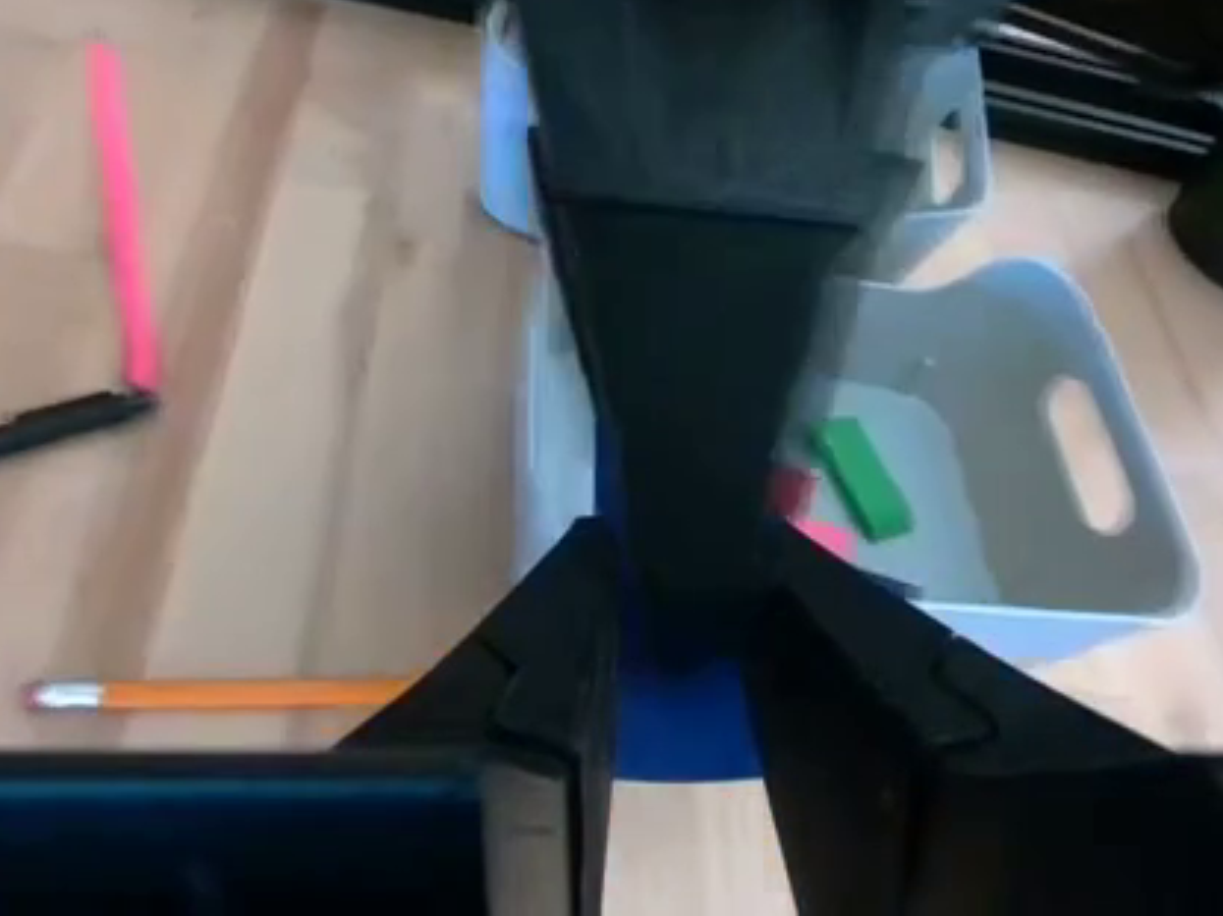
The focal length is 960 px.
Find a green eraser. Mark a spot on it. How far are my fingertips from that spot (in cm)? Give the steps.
Where the fingertips would meet: at (671, 554), depth ~ 10.9 cm
Green eraser: at (864, 487), depth ~ 35.1 cm
Ahead = object depth - fingertip depth = 35.1 - 10.9 = 24.2 cm
Right of the fingertips ~ 9.5 cm
Down from the fingertips ~ 1.7 cm
Straight-line distance = sqrt(ahead**2 + right**2 + down**2) = sqrt(24.2**2 + 9.5**2 + 1.7**2) = 26.1 cm
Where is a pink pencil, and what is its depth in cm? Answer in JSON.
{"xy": [107, 66], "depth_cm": 38.9}
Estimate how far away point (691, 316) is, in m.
0.08
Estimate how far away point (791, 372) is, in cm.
8.3
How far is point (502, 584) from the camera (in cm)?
30.4
